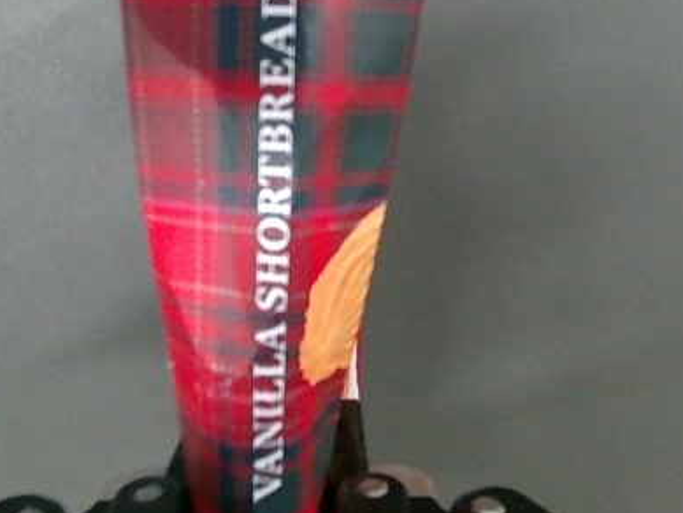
(1) Camera-to-spot at pixel 148,13 range (centimeters)?
Solution: 8.3 cm.
(2) What's the distance between the box at 274,129 and the spot at pixel 148,13 (centimeters)?
Solution: Roughly 2.1 cm.
(3) Give me the range from the camera to the spot at pixel 322,60. [centimeters]
Solution: It's 8.5 cm away.
(4) Work out how far the box at 274,129 is from the camera's viewpoint. [centimeters]
Solution: Roughly 8.7 cm from the viewpoint.
(5) the spot at pixel 411,14 vs the spot at pixel 431,180, which is further away
Solution: The spot at pixel 431,180 is deeper.
(6) What is the depth value of the spot at pixel 566,229 (centimeters)?
Solution: It's 27.1 cm away.
